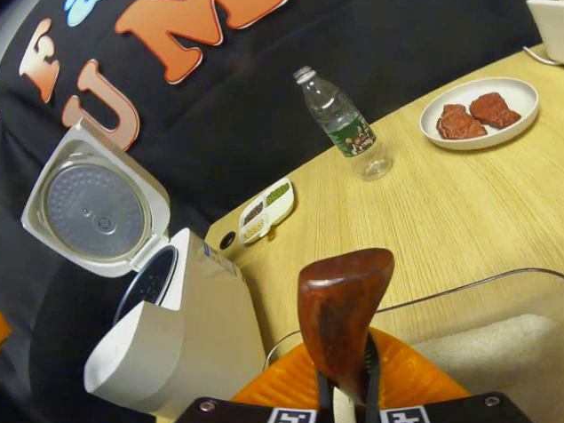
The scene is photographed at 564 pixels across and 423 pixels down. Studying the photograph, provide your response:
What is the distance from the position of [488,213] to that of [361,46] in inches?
18.21

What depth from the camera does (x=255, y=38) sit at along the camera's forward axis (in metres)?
0.497

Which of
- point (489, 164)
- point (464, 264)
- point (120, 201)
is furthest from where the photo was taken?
point (120, 201)

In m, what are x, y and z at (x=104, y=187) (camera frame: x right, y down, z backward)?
(-0.276, -0.038, -0.375)

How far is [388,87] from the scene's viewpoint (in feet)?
1.754

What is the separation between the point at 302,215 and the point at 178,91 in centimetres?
45.4

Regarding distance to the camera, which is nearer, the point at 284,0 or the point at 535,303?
the point at 535,303

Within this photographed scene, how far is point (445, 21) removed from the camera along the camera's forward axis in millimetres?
393

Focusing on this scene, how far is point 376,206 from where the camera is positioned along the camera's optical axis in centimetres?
38.6

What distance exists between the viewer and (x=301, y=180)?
0.628 metres

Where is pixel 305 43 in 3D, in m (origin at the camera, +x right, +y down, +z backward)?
(0.029, -0.391, -0.493)

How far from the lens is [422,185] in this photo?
34.5cm

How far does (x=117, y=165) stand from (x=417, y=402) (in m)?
0.425

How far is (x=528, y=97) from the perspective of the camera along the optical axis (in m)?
0.266

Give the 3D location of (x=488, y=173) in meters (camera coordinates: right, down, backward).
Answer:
(0.242, -0.052, -0.271)

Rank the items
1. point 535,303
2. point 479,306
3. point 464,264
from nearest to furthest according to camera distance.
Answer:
point 535,303 < point 479,306 < point 464,264

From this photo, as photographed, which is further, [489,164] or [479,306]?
[489,164]

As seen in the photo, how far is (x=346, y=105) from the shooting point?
35.8 centimetres

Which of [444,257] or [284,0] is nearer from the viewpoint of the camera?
[444,257]

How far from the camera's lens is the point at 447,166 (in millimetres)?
332

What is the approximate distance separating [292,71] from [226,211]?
20.17 inches

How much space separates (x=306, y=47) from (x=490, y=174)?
457 millimetres

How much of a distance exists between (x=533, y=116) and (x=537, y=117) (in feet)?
0.106
